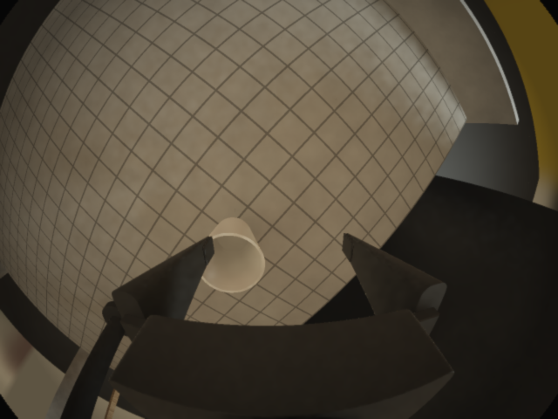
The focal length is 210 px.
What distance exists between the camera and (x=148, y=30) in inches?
7.52

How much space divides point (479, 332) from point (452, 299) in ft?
0.406

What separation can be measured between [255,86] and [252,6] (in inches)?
5.88

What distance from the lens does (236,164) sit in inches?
10.97

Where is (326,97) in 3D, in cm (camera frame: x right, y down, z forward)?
(7.0, -16.6, 27.1)

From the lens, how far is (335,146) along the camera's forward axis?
0.965 ft

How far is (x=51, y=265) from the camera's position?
0.832 ft

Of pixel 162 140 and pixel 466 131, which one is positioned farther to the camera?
pixel 466 131

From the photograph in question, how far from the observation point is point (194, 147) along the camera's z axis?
0.859ft

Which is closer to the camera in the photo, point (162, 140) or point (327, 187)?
point (162, 140)

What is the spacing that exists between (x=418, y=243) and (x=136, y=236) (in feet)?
2.464

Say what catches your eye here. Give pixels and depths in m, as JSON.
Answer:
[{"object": "cup", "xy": [234, 257], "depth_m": 0.292}]

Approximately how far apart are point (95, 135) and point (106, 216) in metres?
0.133

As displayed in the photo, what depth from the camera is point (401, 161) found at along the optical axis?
0.320m

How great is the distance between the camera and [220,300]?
335 millimetres

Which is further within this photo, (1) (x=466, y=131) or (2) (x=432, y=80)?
(1) (x=466, y=131)

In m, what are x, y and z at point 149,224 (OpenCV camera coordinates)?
(-0.201, 0.024, 0.279)

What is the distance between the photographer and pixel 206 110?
0.250 metres
